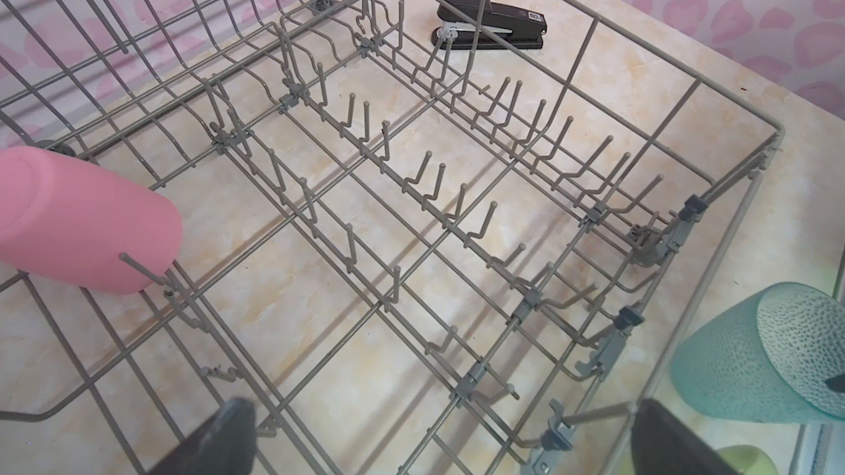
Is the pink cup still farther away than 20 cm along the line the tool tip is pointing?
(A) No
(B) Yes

A

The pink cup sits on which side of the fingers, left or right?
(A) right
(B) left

B

